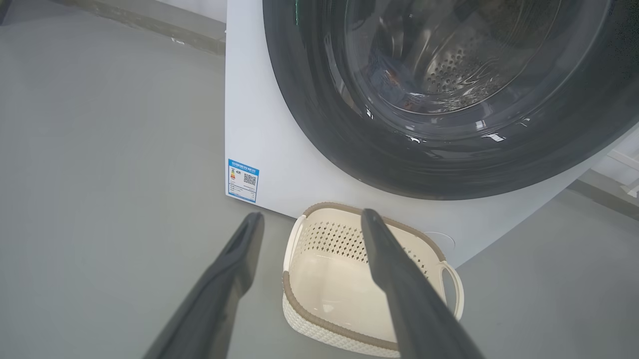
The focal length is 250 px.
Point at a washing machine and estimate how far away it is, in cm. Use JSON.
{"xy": [425, 110], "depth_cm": 35.1}
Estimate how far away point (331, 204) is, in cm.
44.7
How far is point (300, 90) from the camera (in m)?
0.322
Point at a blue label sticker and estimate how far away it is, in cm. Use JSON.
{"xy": [242, 173], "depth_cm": 48.3}
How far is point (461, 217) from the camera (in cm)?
45.1
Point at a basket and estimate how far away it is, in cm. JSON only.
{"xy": [333, 299], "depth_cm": 46.2}
